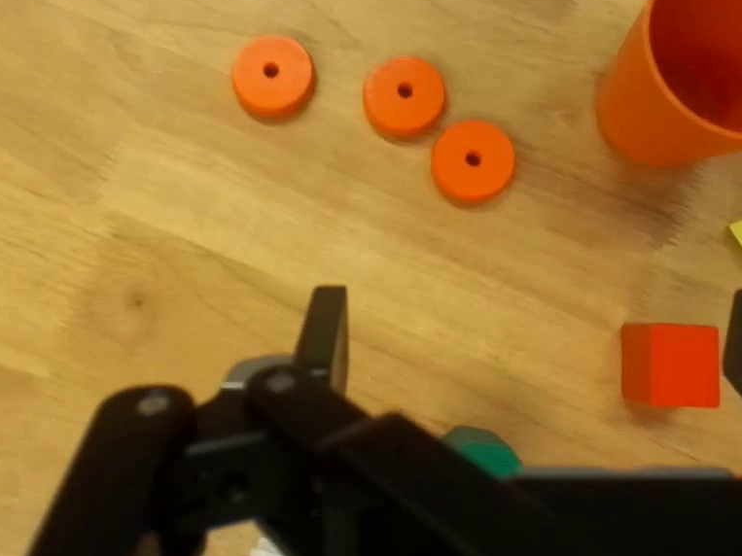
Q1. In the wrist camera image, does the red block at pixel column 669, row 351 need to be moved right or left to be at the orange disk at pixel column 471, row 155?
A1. Left

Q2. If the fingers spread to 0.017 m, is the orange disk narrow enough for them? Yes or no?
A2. No

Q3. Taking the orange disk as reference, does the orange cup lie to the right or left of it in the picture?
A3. Right

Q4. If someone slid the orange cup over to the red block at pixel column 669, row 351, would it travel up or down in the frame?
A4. Down

